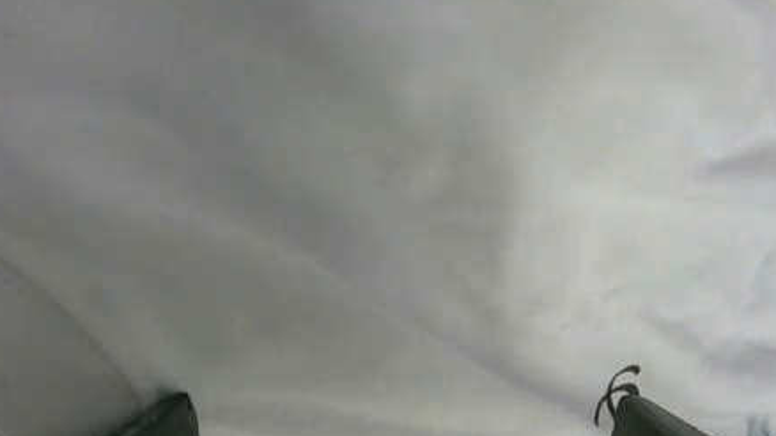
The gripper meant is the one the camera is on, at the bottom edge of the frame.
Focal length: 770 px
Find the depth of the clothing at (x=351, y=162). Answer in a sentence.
It's 15.3 centimeters away.
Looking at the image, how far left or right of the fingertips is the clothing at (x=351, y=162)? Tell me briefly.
For the clothing at (x=351, y=162): 1.0 centimeters left.
